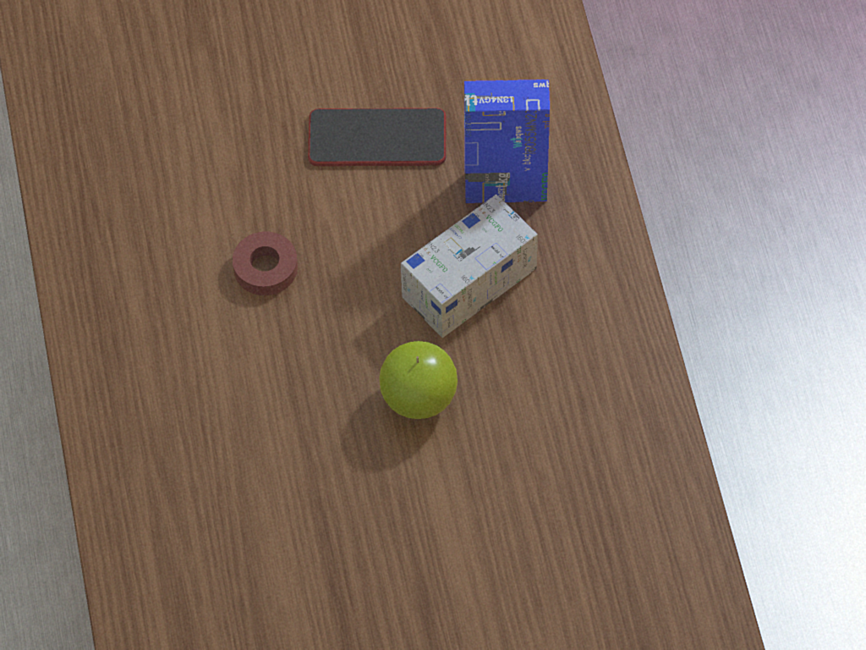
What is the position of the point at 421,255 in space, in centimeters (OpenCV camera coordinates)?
(-1.2, -7.4, 330.4)

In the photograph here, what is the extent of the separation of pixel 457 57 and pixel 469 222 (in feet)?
0.900

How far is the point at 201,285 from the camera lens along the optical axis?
3.371m

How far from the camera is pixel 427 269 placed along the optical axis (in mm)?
3295

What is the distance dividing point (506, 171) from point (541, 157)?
0.146 ft

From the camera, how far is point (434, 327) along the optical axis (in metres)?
3.335

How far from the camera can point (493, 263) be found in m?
3.297

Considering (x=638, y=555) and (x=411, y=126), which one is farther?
(x=411, y=126)

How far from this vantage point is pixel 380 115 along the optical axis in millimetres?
3471

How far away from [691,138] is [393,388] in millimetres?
1236

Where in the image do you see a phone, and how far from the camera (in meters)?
(376, 137), 3.456 meters

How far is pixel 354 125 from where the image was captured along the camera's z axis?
11.366 ft

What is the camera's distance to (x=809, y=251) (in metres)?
4.260

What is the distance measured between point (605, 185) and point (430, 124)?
0.681ft

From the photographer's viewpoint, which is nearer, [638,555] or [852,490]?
[638,555]

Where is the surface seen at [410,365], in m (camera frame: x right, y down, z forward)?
(-0.023, 0.041, 3.231)

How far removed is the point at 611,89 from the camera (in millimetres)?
4401

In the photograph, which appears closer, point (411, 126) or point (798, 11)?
point (411, 126)
